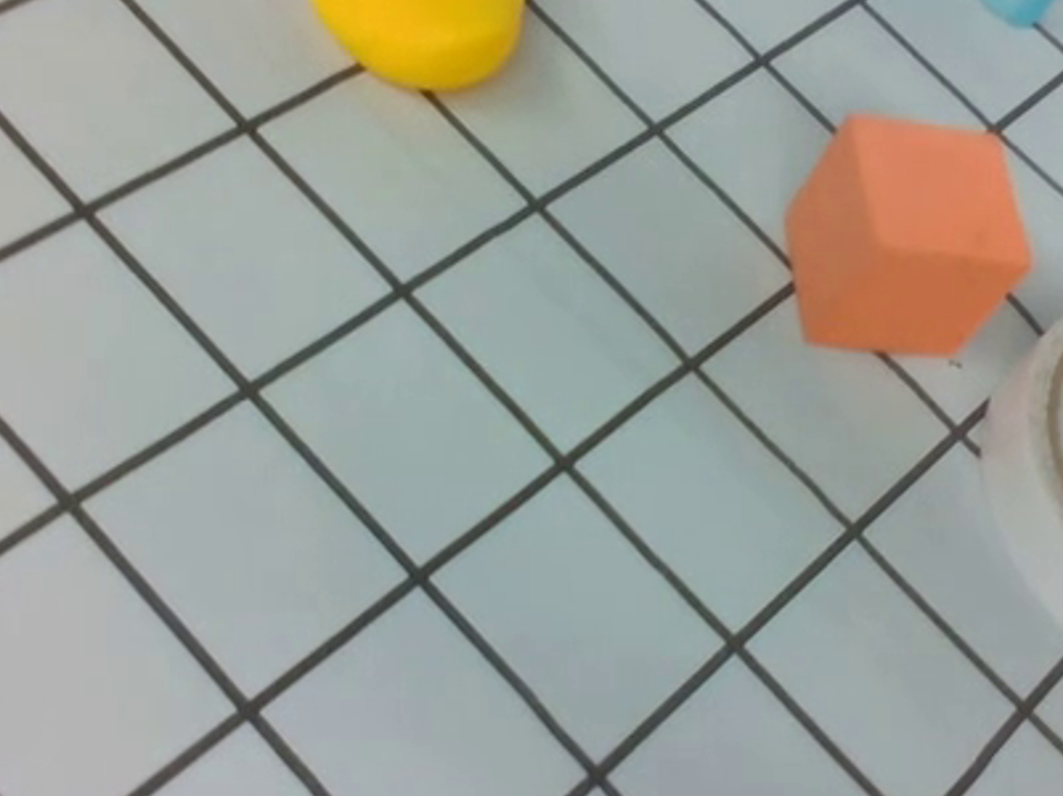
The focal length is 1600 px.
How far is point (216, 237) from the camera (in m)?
0.32
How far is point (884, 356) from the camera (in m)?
0.36
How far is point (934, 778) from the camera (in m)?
0.31
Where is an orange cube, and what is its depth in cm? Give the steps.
Location: (905, 229)
Endpoints: (788, 236), (1024, 236)
Span in pixels = 1024 − 788 = 236 px
Real span ≈ 5.2 cm
Depth = focal length × real span / span in pixels = 1600 × 5.2 / 236 = 35.3 cm
